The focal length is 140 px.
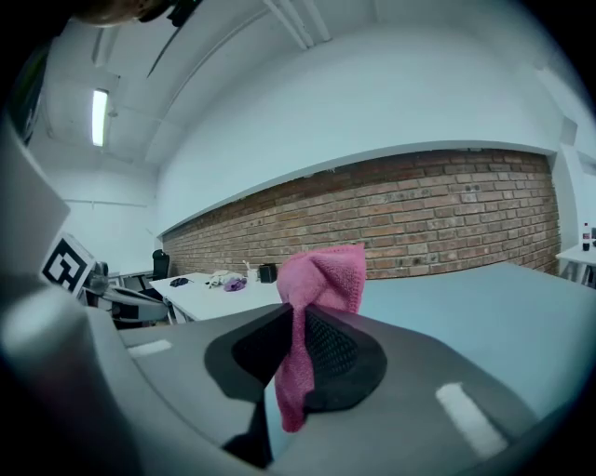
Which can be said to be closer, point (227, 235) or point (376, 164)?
point (376, 164)

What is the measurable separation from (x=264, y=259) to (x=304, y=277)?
0.957m

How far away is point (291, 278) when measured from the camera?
11.0 cm

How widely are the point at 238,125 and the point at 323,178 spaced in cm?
90.9

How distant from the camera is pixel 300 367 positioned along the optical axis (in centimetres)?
9.3

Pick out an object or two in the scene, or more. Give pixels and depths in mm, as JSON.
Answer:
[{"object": "pink cloth", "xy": [320, 274], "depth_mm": 108}]

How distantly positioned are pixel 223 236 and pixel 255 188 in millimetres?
632

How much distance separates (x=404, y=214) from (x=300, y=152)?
0.648 m

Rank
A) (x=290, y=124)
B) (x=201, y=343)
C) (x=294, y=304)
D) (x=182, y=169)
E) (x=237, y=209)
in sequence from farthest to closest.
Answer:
1. (x=182, y=169)
2. (x=237, y=209)
3. (x=290, y=124)
4. (x=294, y=304)
5. (x=201, y=343)

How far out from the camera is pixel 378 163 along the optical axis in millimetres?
651

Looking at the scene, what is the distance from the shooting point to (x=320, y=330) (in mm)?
79

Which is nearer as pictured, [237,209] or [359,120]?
[359,120]

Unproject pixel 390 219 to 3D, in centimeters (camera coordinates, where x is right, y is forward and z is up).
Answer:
(45.9, 64.5, 9.2)

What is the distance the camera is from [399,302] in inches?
16.08

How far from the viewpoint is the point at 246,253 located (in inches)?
43.69

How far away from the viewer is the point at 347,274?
10.2cm

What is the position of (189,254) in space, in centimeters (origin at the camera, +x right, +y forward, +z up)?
(-156.2, 168.1, -23.2)

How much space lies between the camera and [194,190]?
1.319 metres
